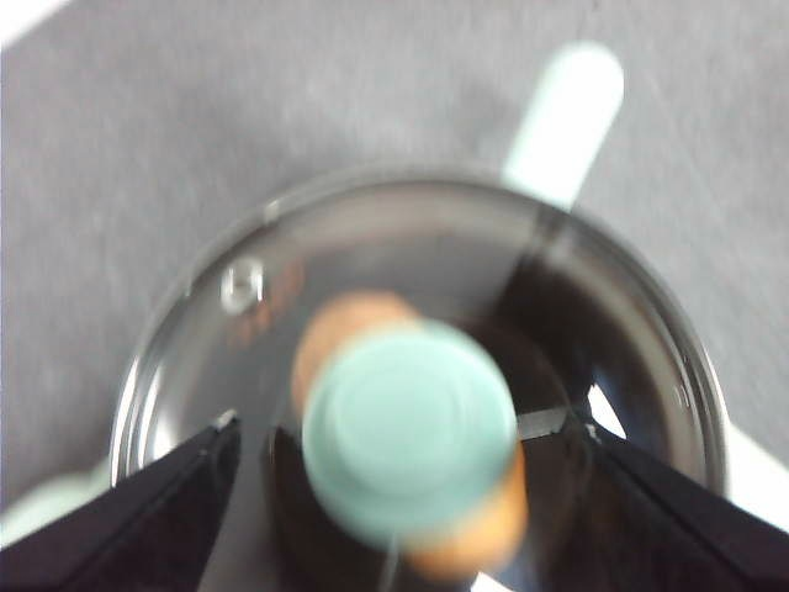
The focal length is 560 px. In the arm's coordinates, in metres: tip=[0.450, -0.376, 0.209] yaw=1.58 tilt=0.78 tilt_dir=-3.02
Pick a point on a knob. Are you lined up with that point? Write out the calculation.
Knob: pixel (409, 427)
Going straight down, the gripper lands at: (408, 431)
Offset right in the picture ≈ 0.002 m
Offset up in the picture ≈ -0.002 m
Picture right, in the arm's axes = (cos(yaw), sin(yaw)) = (cos(1.58), sin(1.58)) = (-0.009, 1.000)
Picture up, in the arm's axes = (-sin(yaw), cos(yaw)) = (-1.000, -0.009)
Move = offset right × picture right + offset up × picture up = 0.002 × (-0.009, 1.000) + (-0.002) × (-1.000, -0.009) = (0.002, 0.002) m
Target = tip + move = (0.450, -0.376) + (0.002, 0.002) = (0.452, -0.374) m
Distance to move = √(0.002² + 0.002²) = 0.003 m
Lined up (within 0.02 m)? 0.003 < 0.02, so yes
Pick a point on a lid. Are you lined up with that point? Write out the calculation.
Lid: pixel (406, 248)
Going straight down, the gripper lands at: (408, 431)
Offset right in the picture ≈ -0.003 m
Offset up in the picture ≈ 0.064 m
Picture right, in the arm's axes = (cos(yaw), sin(yaw)) = (cos(1.58), sin(1.58)) = (-0.009, 1.000)
Picture up, in the arm's axes = (-sin(yaw), cos(yaw)) = (-1.000, -0.009)
Move = offset right × picture right + offset up × picture up = -0.003 × (-0.009, 1.000) + 0.064 × (-1.000, -0.009) = (-0.064, -0.004) m
Target = tip + move = (0.450, -0.376) + (-0.064, -0.004) = (0.386, -0.380) m
Distance to move = √((-0.064)² + (-0.004)²) = 0.064 m
Lined up (within 0.02 m)? 0.064 ≥ 0.02, so no
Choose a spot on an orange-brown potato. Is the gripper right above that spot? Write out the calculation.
Orange-brown potato: pixel (351, 323)
Going straight down, the gripper lands at: (408, 431)
Offset right in the picture ≈ -0.021 m
Offset up in the picture ≈ 0.039 m
Picture right, in the arm's axes = (cos(yaw), sin(yaw)) = (cos(1.58), sin(1.58)) = (-0.009, 1.000)
Picture up, in the arm's axes = (-sin(yaw), cos(yaw)) = (-1.000, -0.009)
Move = offset right × picture right + offset up × picture up = -0.021 × (-0.009, 1.000) + 0.039 × (-1.000, -0.009) = (-0.039, -0.021) m
Target = tip + move = (0.450, -0.376) + (-0.039, -0.021) = (0.411, -0.397) m
Distance to move = √((-0.039)² + (-0.021)²) = 0.044 m
Lined up (within 0.02 m)? 0.044 ≥ 0.02, so no
